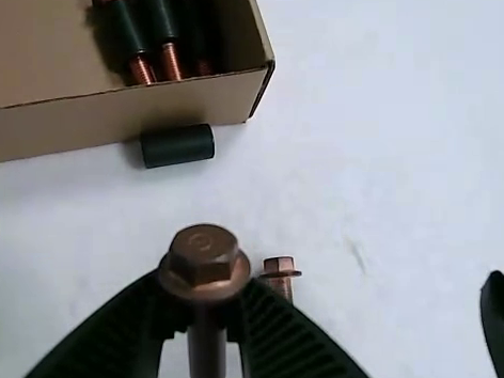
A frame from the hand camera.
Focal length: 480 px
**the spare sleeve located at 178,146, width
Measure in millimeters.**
22 mm.

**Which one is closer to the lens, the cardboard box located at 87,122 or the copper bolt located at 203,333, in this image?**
The copper bolt.

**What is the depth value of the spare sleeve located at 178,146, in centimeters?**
28.5 cm.

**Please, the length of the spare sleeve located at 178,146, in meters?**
0.044 m.

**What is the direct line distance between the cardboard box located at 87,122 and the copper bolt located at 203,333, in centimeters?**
17.9 cm.

